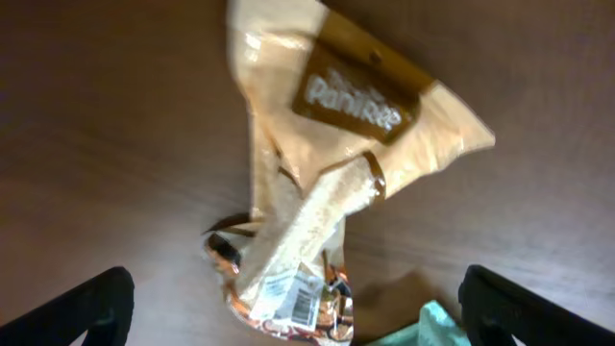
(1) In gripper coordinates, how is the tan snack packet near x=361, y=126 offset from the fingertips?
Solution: 2.9 centimeters right, then 2.2 centimeters up, then 8.8 centimeters forward
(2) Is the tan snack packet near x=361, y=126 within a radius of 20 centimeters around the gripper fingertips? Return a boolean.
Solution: True
